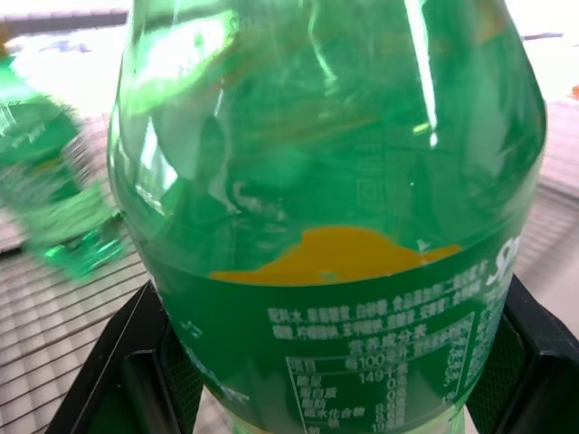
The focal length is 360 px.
the spot at <83, 185>/the spot at <161, 390> closer to camera: The spot at <161, 390>
estimated depth of the spot at <171, 414>: 6.6 cm
the spot at <563, 231> camera distance: 29.1 cm
the spot at <149, 309> distance to camera: 6.7 cm
the spot at <59, 121> camera depth: 19.7 cm
the spot at <354, 249> distance from viewpoint: 4.6 cm
